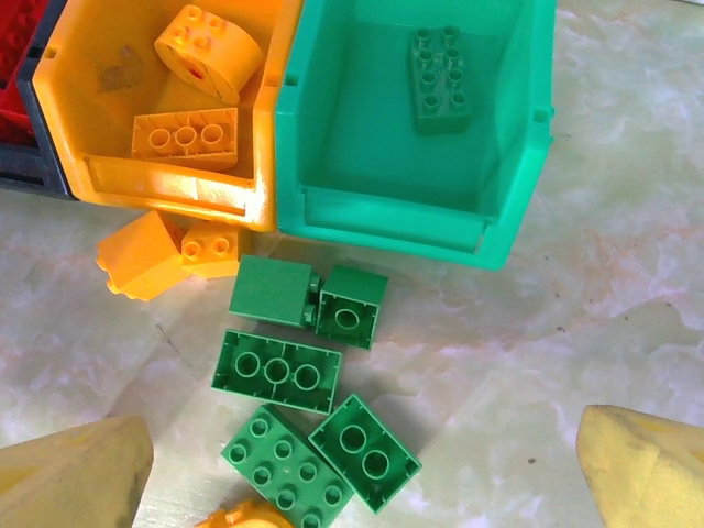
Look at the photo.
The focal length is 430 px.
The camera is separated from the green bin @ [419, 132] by 26.8 centimetres.
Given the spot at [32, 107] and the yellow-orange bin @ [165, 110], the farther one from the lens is the yellow-orange bin @ [165, 110].
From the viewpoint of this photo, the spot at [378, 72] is 28.5 centimetres away.
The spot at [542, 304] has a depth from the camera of 24.3 centimetres.
